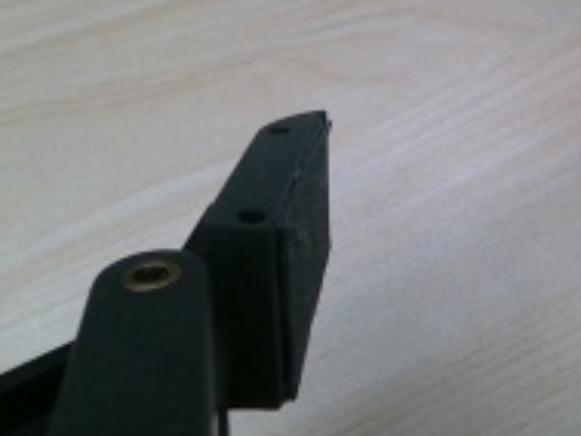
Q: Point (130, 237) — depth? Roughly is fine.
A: around 0.16 meters
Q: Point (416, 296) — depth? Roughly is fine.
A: around 0.14 meters
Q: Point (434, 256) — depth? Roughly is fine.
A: around 0.15 meters
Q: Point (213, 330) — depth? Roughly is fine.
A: around 0.07 meters
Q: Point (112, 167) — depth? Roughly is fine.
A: around 0.17 meters
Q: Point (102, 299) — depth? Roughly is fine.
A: around 0.07 meters
